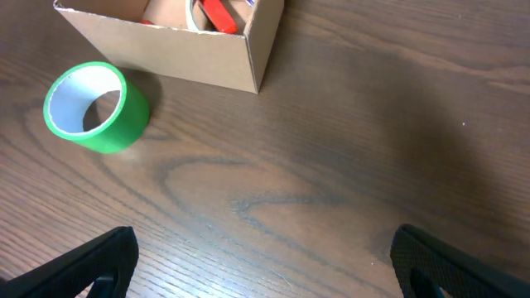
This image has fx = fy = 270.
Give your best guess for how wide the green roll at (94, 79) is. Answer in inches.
Around 3.9 inches across.
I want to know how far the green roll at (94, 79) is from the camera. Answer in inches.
Somewhere near 11.9 inches.
